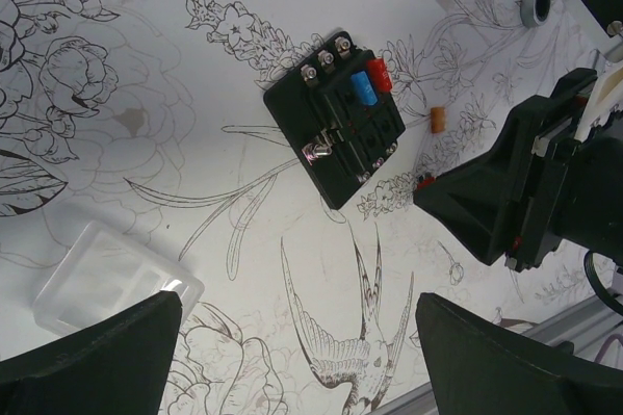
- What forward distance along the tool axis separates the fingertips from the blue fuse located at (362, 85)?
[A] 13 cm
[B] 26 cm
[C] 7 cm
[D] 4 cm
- [A]
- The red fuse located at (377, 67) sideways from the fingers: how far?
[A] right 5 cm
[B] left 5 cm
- [A]
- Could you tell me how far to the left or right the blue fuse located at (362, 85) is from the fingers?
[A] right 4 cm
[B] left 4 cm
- [A]
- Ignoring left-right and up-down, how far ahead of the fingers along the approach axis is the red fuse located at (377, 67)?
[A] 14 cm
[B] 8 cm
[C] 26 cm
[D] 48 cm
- [A]
